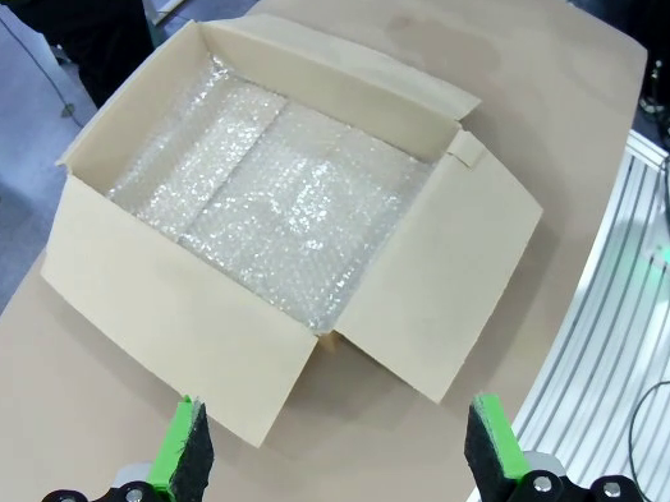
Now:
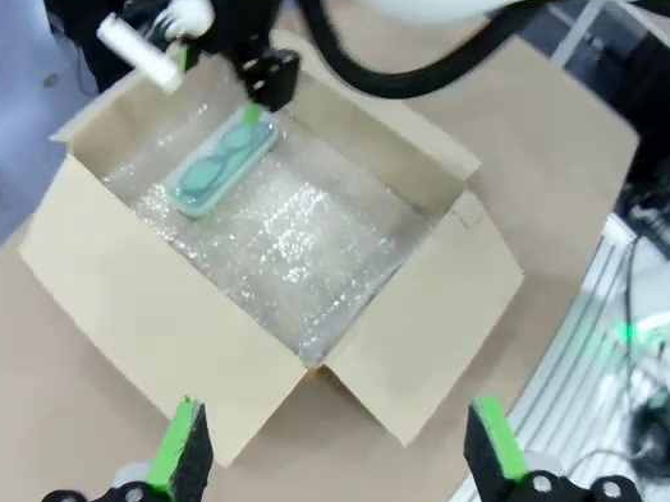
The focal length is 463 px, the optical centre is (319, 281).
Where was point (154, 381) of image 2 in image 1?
[178, 373]
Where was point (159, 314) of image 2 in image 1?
[172, 308]
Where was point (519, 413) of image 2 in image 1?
[570, 356]
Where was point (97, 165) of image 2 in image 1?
[101, 179]
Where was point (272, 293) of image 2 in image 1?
[286, 269]
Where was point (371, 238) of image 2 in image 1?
[377, 197]
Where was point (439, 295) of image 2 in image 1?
[448, 242]
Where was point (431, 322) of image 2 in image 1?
[444, 271]
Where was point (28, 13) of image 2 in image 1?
[34, 52]
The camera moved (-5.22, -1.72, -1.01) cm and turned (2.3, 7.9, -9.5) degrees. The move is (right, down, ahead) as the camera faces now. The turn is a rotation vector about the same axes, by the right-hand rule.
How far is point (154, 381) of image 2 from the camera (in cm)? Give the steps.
Match in image 1: (178, 373)
Lens distortion: too large to triangulate
Depth ≈ 41.4 cm
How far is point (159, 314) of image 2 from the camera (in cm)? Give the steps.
Match in image 1: (172, 308)
Lens distortion: too large to triangulate
Depth ≈ 41.3 cm
